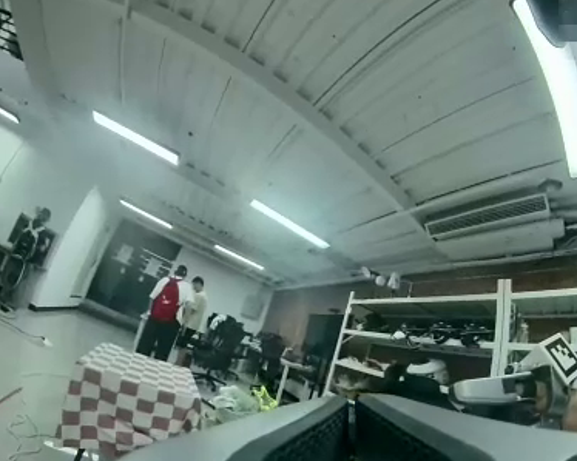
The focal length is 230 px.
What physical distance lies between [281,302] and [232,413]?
15.509 ft

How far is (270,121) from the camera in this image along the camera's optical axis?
2.420 m

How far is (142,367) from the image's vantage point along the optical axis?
3.882 ft

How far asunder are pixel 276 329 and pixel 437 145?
213.08 inches

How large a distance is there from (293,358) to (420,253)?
311.2cm

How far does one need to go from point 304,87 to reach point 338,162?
867 millimetres

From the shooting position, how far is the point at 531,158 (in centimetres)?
134.9

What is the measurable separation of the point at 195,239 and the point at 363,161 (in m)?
4.614

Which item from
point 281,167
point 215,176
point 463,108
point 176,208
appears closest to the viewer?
point 463,108

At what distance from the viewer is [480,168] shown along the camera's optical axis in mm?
1736

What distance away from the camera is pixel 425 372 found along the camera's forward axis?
169.1cm

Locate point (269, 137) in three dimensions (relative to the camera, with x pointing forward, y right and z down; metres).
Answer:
(2.627, -0.229, -1.015)

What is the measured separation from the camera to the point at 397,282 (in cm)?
266.5

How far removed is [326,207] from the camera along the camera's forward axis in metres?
3.330

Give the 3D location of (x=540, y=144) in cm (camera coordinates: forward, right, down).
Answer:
(121.9, 193.1, -86.1)

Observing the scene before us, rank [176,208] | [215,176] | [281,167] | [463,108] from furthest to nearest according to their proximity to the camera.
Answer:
1. [176,208]
2. [215,176]
3. [281,167]
4. [463,108]

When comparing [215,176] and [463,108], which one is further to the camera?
[215,176]

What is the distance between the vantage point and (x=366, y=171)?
220.0 cm

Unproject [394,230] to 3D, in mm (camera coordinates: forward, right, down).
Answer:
(3083, 1467, -42)

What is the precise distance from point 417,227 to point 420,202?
0.301 m

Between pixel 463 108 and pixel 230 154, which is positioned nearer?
pixel 463 108

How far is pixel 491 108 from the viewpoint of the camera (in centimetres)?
130.5
